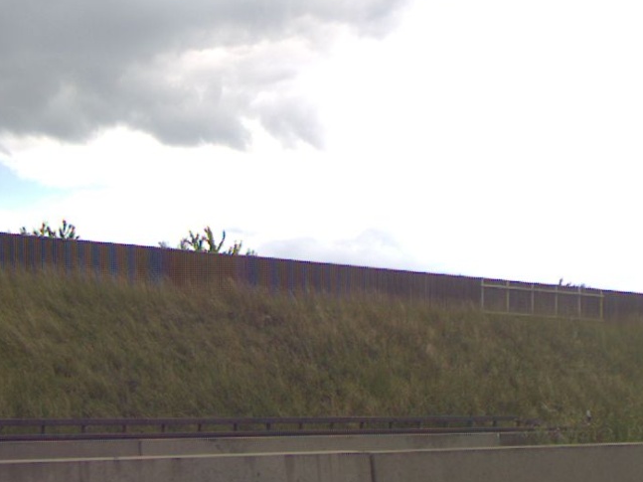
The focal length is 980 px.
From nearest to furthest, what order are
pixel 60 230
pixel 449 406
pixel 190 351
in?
pixel 190 351
pixel 449 406
pixel 60 230

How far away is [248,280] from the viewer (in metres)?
46.5

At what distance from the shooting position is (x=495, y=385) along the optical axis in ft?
151

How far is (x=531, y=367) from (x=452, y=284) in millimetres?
7338

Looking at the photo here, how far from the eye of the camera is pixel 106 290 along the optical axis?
130ft

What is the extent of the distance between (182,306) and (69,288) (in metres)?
4.95

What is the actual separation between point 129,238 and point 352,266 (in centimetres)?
1295

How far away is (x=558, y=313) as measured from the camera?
5823 cm

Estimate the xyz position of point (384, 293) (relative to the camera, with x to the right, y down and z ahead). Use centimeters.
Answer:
(310, 267, 5198)

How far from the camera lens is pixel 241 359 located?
126 ft

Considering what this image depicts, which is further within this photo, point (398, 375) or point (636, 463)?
point (398, 375)

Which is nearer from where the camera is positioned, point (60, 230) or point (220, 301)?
point (220, 301)

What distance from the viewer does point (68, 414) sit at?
26796 mm

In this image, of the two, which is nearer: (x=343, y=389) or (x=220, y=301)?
(x=343, y=389)

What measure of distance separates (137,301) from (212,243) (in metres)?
6.56

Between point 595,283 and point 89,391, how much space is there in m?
39.0

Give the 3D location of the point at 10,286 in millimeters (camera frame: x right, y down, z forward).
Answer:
(-12028, 1588, 36734)

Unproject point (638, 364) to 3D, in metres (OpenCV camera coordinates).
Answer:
(16.78, 6.53, 55.95)

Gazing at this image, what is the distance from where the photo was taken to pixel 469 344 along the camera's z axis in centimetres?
4865

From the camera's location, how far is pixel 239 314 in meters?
42.7

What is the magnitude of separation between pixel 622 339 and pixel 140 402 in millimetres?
34445

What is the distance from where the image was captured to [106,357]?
34850 mm

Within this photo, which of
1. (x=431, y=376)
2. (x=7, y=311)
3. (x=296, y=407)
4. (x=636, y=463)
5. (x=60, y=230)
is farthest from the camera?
(x=60, y=230)
